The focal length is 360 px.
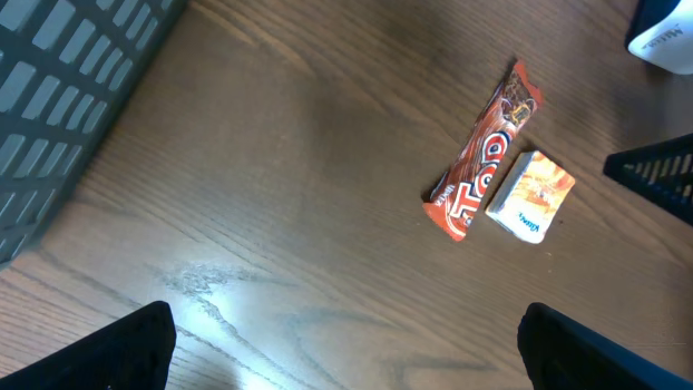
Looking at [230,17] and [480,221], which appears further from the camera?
[480,221]

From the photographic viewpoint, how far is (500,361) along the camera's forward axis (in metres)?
0.361

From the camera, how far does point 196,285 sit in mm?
320

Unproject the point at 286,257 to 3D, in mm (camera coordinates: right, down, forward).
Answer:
(-54, 58, 332)

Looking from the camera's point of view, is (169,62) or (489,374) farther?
(489,374)

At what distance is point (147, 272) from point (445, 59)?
33.9cm

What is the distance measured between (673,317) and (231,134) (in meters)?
0.501

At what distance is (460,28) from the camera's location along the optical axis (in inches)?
14.08

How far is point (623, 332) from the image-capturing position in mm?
382

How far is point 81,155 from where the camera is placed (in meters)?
0.281

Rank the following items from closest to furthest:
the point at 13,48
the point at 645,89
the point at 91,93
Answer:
the point at 13,48, the point at 91,93, the point at 645,89

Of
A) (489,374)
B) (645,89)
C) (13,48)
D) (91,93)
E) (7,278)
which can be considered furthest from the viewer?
(645,89)

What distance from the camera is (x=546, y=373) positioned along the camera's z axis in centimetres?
8.4

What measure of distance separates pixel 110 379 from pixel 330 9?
1.122 feet

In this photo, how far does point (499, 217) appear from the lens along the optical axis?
0.338 metres

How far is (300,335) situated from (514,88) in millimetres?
316

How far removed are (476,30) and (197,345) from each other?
399mm

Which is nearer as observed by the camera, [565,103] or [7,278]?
[7,278]

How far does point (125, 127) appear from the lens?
31.1 cm

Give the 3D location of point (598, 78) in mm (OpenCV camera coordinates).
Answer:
(268, -124, 380)

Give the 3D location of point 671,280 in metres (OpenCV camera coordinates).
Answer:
(0.355, 0.093, 0.391)

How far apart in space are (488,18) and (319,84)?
186mm

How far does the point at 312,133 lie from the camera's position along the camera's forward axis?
33.5 centimetres
